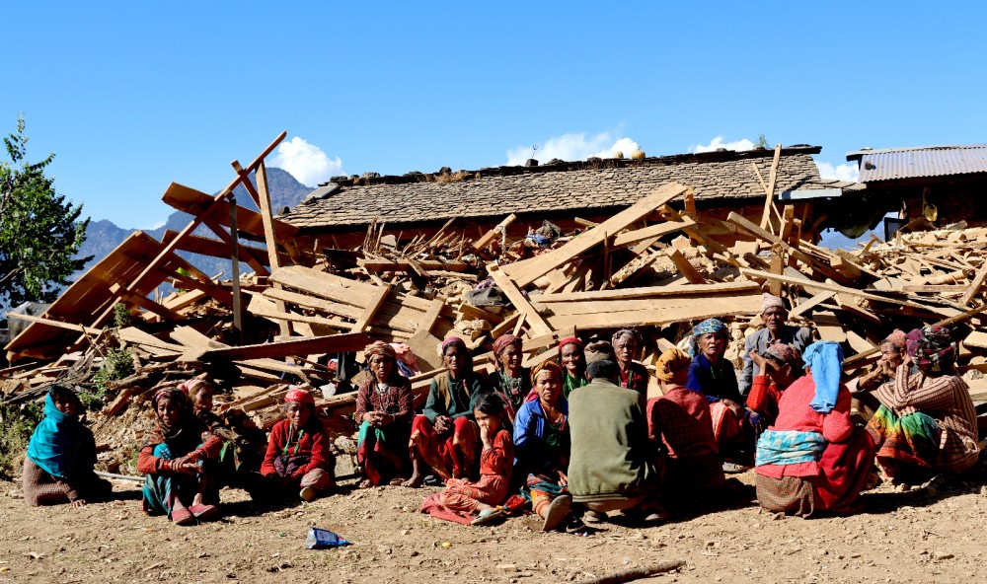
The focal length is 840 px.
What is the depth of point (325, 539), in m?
5.586
